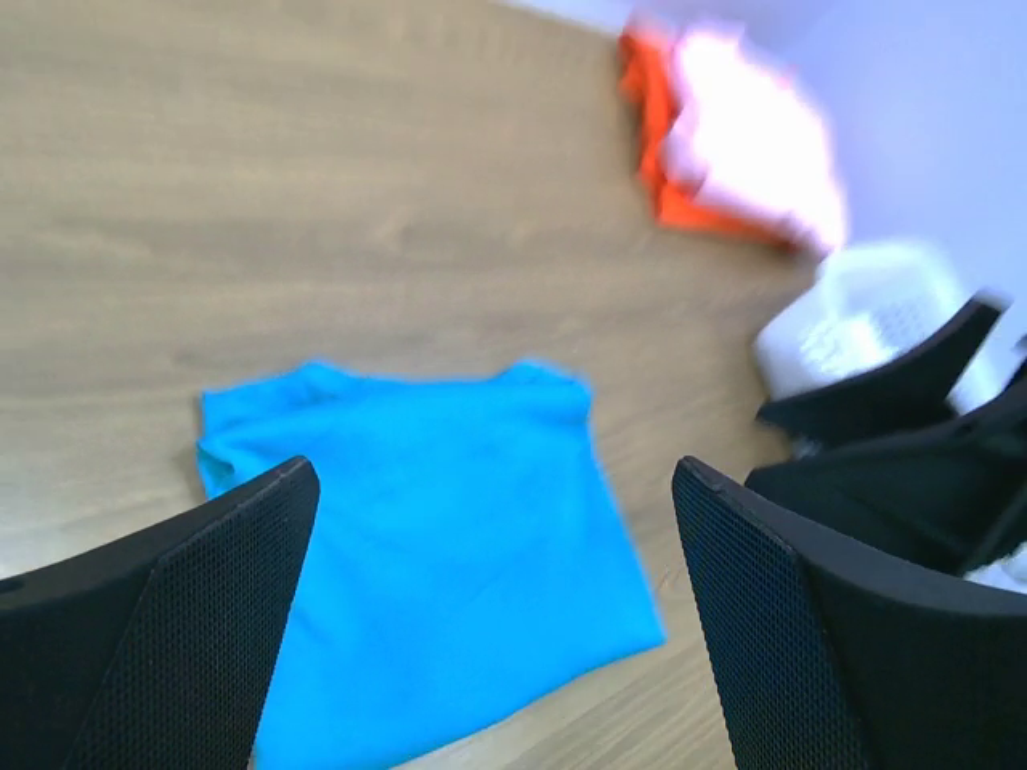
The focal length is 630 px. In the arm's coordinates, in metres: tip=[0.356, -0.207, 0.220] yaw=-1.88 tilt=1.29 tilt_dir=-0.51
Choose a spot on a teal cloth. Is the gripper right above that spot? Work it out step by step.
Teal cloth: at (472, 578)
Spot straight below the gripper: (270, 553)
Offset right in the image ~ 0.105 m
Offset up in the image ~ -0.010 m
Image right, in the arm's axes = (cos(yaw), sin(yaw)) = (cos(-1.88), sin(-1.88)) = (-0.304, -0.953)
Image up, in the arm's axes = (-sin(yaw), cos(yaw)) = (0.953, -0.304)
Move = offset right * image right + offset up * image up = 0.105 * (-0.304, -0.953) + (-0.010) * (0.953, -0.304) = (-0.041, -0.097) m
Goal = tip + move = (0.356, -0.207) + (-0.041, -0.097) = (0.315, -0.304) m
Length of the move = sqrt((-0.041)**2 + (-0.097)**2) = 0.105 m
Lined up (within 0.02 m)? 0.105 >= 0.02, so no
